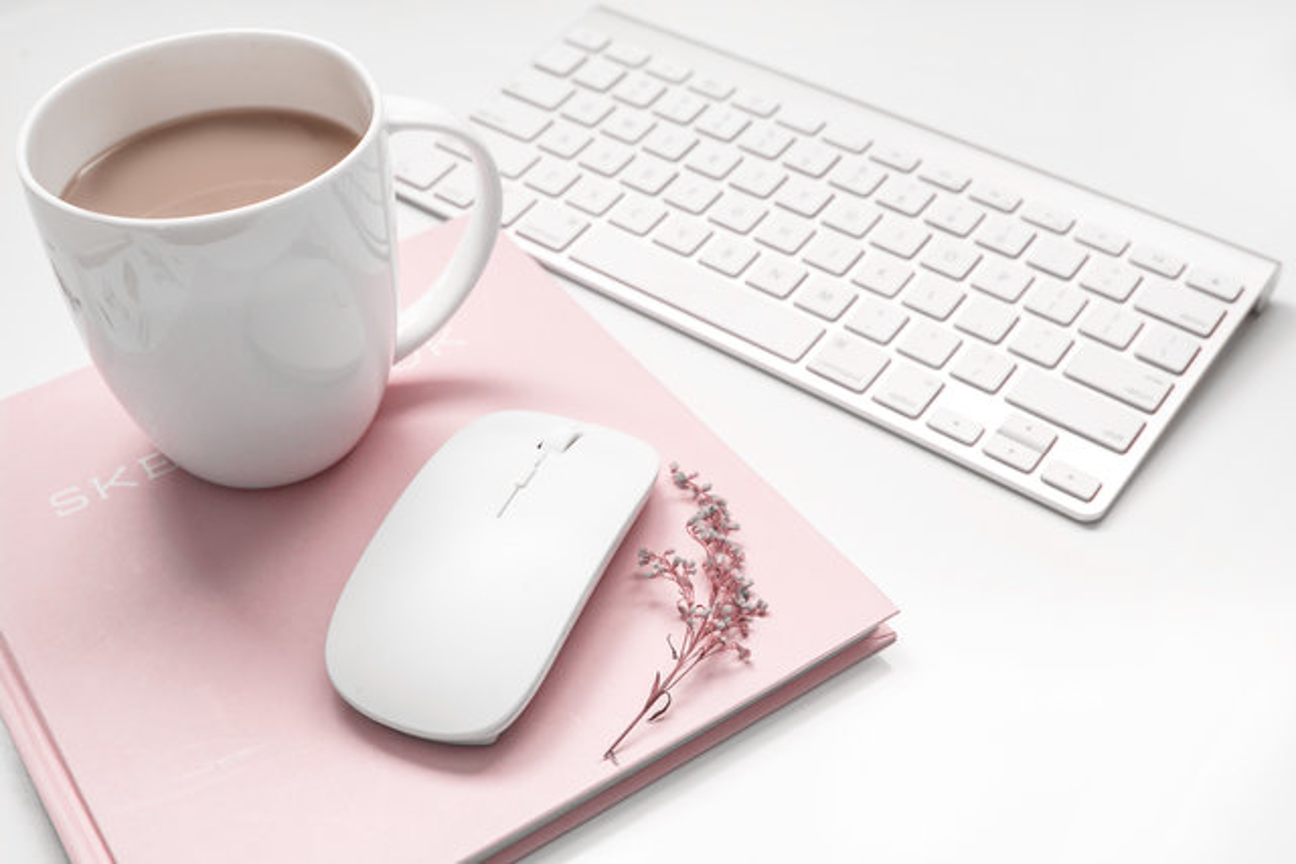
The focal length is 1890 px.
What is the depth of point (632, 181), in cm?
60.1
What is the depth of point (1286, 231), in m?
0.591
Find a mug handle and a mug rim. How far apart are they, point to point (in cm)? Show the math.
Mug handle: pixel (476, 223), depth ≈ 51.2 cm
Mug rim: pixel (203, 215), depth ≈ 44.7 cm
Difference in the image plane ≈ 5.9 cm
Depth difference = 51.2 - 44.7 = 6.5 cm
Straight-line distance = √(difference in the image plane² + depth difference²) = √(5.9² + 6.5²) = 8.8 cm
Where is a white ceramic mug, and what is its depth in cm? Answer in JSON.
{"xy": [254, 274], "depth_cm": 43.7}
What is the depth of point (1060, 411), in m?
0.520
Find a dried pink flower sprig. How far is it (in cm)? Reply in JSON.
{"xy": [719, 599], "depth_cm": 46.7}
